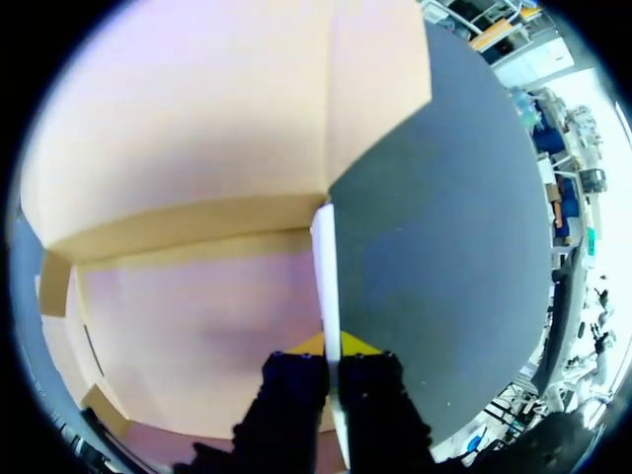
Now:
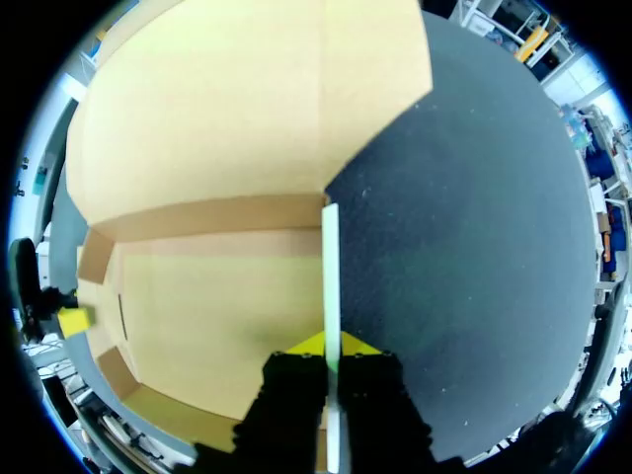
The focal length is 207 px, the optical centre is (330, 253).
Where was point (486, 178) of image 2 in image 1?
[448, 179]
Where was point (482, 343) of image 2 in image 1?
[453, 335]
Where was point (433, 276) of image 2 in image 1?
[402, 286]
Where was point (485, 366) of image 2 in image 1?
[458, 354]
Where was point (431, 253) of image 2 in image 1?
[399, 264]
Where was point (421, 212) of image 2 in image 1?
[387, 225]
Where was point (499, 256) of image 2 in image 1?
[462, 255]
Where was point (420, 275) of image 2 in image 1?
[390, 287]
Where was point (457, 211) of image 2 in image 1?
[422, 218]
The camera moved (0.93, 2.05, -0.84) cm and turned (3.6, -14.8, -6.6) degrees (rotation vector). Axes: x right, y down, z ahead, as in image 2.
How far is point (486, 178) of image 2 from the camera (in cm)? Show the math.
In image 1: (448, 179)
Lens distortion: too large to triangulate
Estimated depth ≈ 11.6 cm
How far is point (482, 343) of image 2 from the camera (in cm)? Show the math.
In image 1: (453, 335)
Lens distortion: too large to triangulate
Estimated depth ≈ 11.0 cm
